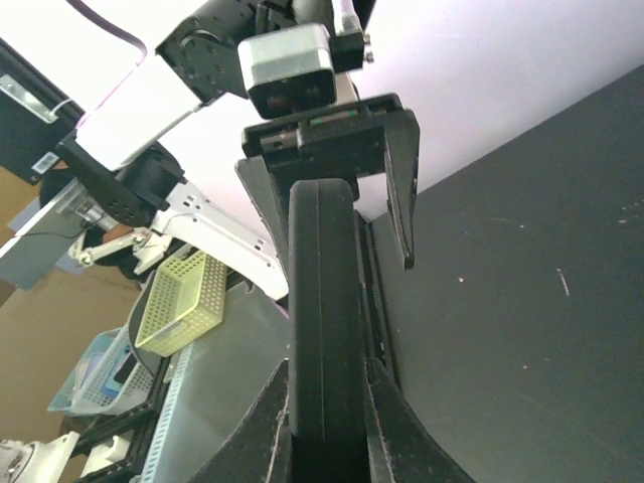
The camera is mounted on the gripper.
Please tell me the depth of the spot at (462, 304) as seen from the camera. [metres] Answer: 0.531 m
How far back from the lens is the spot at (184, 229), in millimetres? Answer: 493 mm
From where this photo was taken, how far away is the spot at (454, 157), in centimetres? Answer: 78.0 cm
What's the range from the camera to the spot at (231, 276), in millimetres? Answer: 1007 mm
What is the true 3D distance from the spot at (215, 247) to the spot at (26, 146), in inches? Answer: 21.6 in
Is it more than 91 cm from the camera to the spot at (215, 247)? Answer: No
